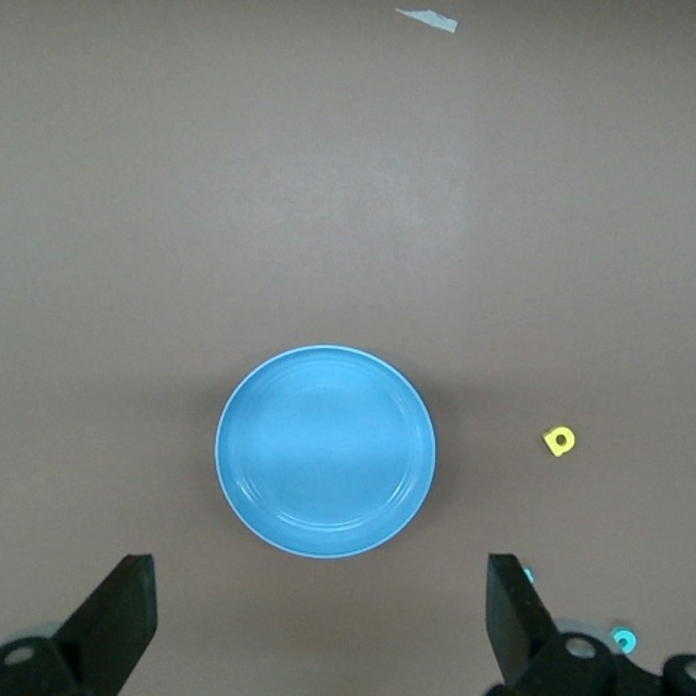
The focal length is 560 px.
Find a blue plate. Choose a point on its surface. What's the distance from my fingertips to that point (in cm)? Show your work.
Where the fingertips would meet: pixel (323, 566), depth ≈ 16.4 cm
Blue plate: pixel (326, 434), depth ≈ 52.6 cm
Ahead = object depth - fingertip depth = 52.6 - 16.4 = 36.2 cm
Right of the fingertips ≈ -1.9 cm
Down from the fingertips ≈ 1.3 cm
Distance = √(ahead² + right² + down²) = √(36.2² + (-1.9)² + 1.3²) = 36.3 cm
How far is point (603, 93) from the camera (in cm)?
49.4
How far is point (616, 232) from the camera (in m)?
0.51
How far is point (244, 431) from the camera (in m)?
0.52
